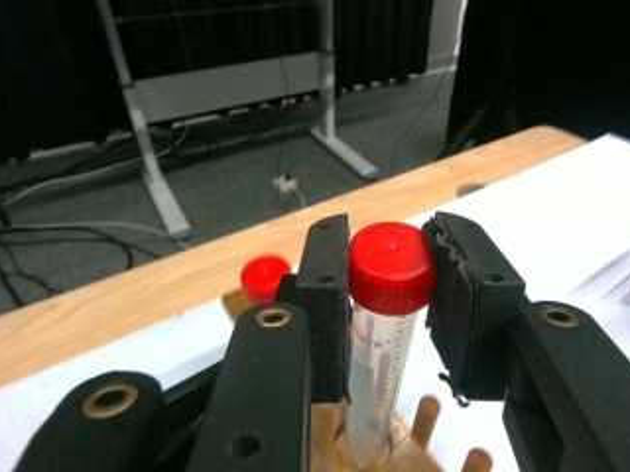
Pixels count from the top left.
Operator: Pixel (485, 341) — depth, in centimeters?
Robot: Roughly 7 centimeters.
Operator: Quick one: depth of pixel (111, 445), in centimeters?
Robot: I'd estimate 5 centimeters.
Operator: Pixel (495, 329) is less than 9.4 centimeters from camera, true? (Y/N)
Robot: Y
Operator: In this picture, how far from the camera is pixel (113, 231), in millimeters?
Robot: Depth: 1479 millimeters.
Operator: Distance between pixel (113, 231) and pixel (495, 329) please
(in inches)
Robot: About 62 inches, straight-line.
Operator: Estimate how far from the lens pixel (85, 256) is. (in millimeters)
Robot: Around 1381 millimeters.
